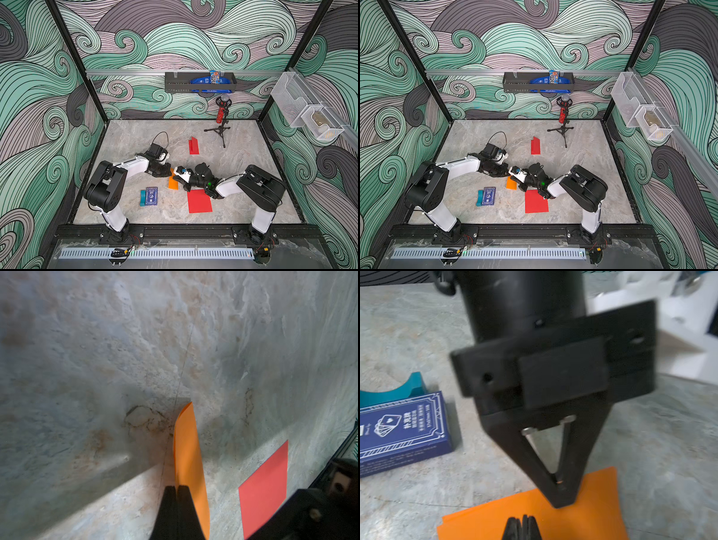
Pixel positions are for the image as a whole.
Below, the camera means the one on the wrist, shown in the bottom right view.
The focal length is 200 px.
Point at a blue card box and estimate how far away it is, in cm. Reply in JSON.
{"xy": [391, 434], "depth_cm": 17.2}
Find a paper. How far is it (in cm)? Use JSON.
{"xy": [583, 536], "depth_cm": 13.5}
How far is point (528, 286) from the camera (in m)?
0.072
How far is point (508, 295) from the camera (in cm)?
7.4
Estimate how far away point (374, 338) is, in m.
0.294
